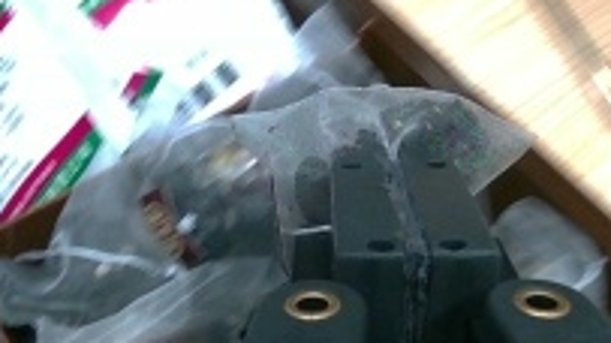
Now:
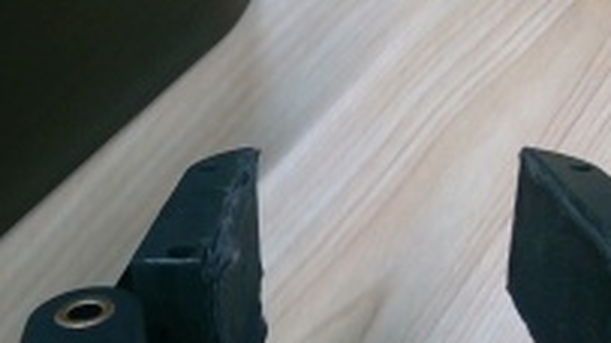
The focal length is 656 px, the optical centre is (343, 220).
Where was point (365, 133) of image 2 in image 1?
out of view
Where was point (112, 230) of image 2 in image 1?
out of view
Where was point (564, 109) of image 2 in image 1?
out of view
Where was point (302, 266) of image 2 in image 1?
out of view
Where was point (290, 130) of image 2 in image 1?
out of view
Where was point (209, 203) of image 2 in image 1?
on the gripper
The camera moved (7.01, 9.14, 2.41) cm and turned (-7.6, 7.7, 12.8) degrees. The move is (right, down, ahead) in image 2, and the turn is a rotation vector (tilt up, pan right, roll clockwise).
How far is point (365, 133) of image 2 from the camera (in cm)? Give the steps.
Same point in image 1: out of view, so can't triangulate
Estimated depth: about 16.3 cm
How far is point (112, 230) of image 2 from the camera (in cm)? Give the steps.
Same point in image 1: out of view, so can't triangulate
Estimated depth: about 14.5 cm
